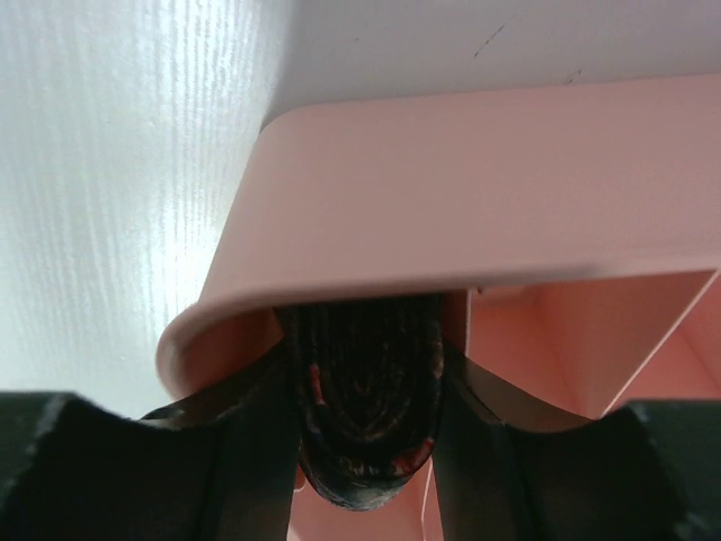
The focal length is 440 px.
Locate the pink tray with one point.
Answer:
(451, 192)

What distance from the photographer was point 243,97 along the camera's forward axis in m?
0.146

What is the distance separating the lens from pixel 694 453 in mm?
32

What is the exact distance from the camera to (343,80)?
13.8cm

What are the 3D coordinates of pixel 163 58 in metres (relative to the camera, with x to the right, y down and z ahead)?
(-0.067, -0.068, 0.135)

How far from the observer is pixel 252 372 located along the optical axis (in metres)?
0.094

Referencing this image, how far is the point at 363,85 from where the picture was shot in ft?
0.459

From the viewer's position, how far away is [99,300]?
220 millimetres

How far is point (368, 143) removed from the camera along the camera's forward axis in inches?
4.30

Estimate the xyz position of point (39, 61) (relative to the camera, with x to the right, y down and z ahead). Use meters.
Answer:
(-0.105, -0.066, 0.132)

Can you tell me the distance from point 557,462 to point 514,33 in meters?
0.130

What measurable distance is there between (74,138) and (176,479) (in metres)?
0.152

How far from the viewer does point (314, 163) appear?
10.3 centimetres

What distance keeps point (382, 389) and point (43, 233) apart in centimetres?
16.9

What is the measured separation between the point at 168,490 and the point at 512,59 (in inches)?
5.68

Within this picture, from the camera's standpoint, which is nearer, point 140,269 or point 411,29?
point 411,29

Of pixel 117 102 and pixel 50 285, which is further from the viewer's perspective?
pixel 50 285

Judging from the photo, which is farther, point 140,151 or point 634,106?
point 140,151
